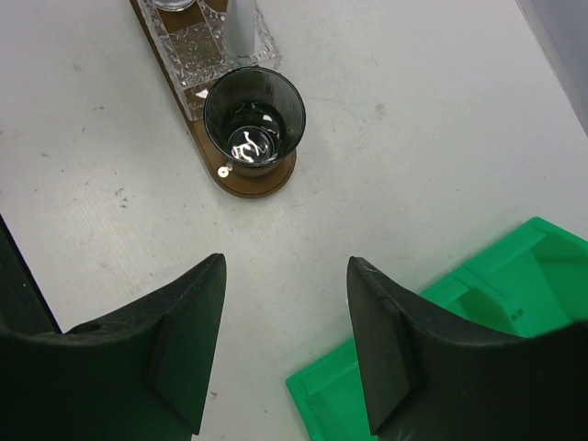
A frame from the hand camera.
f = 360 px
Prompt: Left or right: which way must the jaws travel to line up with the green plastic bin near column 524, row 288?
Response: right

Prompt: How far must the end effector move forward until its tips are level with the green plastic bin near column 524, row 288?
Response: 14.6 centimetres

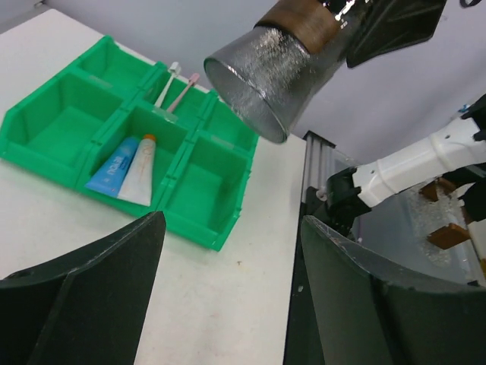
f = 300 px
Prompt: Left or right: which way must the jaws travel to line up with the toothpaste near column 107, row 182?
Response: left

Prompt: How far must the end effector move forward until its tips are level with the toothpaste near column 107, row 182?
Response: 19.8 centimetres

